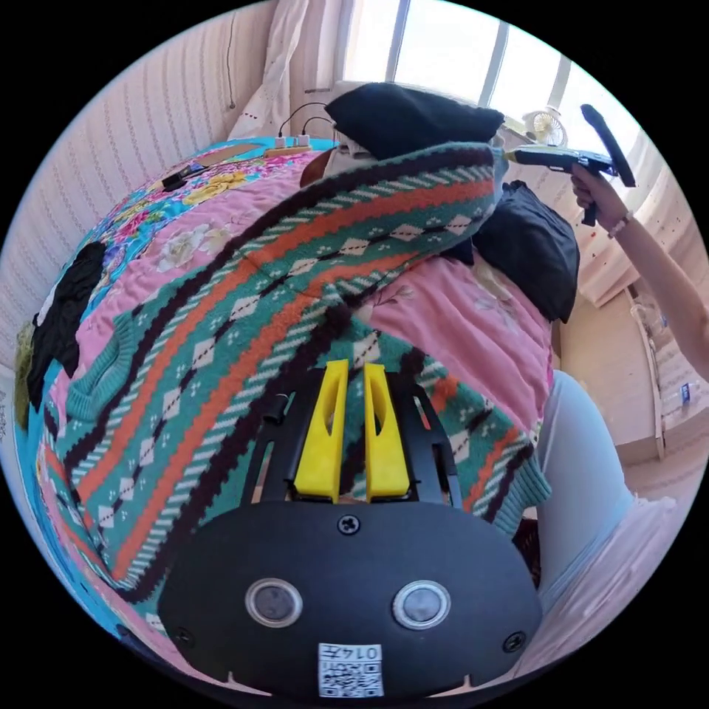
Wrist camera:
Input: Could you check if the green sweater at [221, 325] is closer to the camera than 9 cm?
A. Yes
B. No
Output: B
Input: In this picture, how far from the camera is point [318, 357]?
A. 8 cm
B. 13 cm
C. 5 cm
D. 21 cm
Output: D
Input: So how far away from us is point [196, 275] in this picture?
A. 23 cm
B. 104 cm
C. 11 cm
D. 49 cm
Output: A
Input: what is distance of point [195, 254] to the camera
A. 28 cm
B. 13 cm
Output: A
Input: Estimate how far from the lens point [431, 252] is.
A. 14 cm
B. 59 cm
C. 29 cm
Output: C
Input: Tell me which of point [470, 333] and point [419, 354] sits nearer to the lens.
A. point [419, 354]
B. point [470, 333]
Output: A
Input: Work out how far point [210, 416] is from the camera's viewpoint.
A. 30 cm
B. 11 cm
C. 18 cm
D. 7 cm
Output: C
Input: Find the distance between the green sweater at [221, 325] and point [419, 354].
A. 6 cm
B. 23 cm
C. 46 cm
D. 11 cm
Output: B
